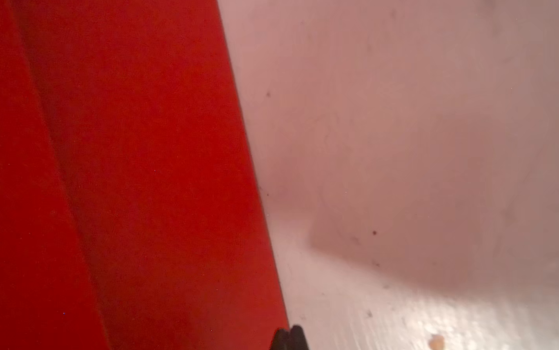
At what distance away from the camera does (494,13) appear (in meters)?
0.076

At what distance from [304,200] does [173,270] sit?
0.061 metres

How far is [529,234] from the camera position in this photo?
0.249 feet

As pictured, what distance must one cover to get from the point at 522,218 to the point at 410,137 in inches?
1.61

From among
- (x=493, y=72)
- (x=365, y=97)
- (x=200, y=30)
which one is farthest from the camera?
(x=200, y=30)

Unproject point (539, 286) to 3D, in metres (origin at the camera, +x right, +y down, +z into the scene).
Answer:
(0.081, 0.032, 0.076)

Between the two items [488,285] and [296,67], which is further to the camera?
[296,67]

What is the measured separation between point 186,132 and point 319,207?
0.063 meters

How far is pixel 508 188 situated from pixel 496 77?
32mm

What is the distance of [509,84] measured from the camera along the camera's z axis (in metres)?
0.076

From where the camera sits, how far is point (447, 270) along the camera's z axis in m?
0.090

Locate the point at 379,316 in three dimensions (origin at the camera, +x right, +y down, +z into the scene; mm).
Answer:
(43, 57, 107)

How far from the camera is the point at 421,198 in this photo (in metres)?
0.093

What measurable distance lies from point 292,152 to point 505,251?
0.086 metres

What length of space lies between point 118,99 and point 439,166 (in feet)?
0.356

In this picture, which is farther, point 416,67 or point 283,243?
point 283,243

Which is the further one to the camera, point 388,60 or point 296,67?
point 296,67

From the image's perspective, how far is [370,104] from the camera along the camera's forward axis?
0.100m

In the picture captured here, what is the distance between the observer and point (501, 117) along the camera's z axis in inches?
3.05

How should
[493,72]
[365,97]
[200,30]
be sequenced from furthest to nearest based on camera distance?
1. [200,30]
2. [365,97]
3. [493,72]

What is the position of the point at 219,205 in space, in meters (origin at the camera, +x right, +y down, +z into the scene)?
(-0.025, 0.012, 0.114)

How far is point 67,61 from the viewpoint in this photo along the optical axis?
79mm

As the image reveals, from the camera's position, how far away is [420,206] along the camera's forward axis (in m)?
0.093
